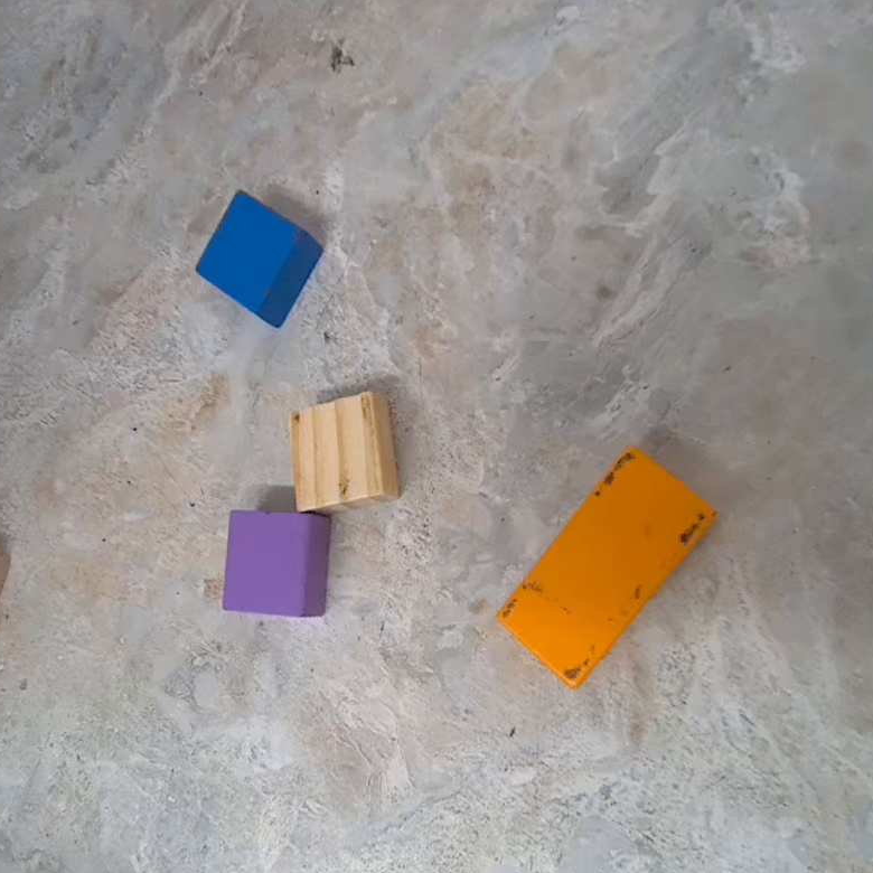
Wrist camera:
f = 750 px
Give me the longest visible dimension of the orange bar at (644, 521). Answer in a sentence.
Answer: I'd guess 2.3 inches.
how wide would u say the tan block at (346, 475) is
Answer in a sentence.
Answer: That'd be about 1.3 inches.
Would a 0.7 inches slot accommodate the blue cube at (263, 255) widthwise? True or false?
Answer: False.
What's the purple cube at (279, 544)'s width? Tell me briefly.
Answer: Somewhere near 1.3 inches.
